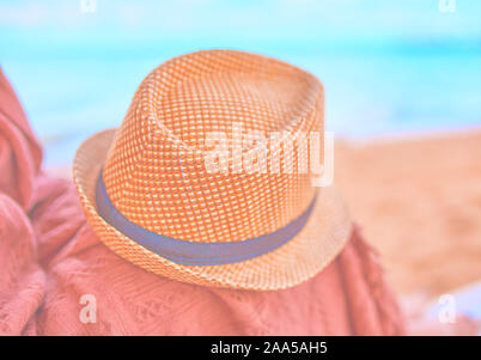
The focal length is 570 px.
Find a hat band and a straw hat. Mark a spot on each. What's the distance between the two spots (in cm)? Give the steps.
Hat band: pixel (194, 248), depth ≈ 50.8 cm
Straw hat: pixel (219, 203), depth ≈ 49.9 cm
Gap in the image plane ≈ 4.6 cm
Depth gap = 50.8 - 49.9 = 0.9 cm
Total distance = sqrt(gap in the image plane^2 + depth gap^2) = sqrt(4.6^2 + 0.9^2) = 4.7 cm
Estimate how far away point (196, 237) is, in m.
0.509
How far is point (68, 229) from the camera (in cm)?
53.7
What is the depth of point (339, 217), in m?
0.642
